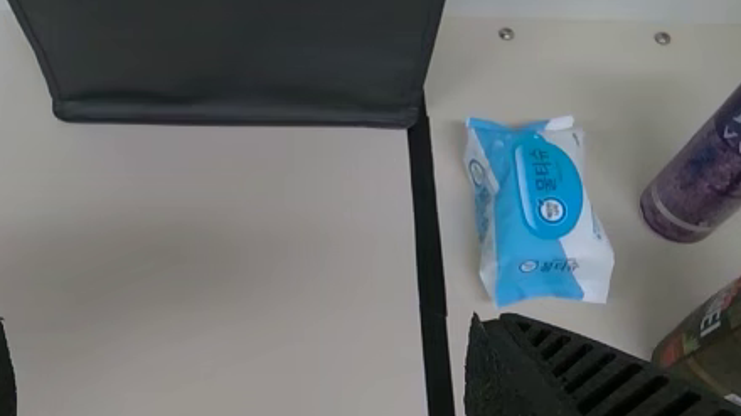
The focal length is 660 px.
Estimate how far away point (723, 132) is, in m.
0.41
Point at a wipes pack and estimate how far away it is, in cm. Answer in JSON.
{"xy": [543, 238], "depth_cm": 43.9}
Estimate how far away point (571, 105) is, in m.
0.56
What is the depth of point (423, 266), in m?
0.49
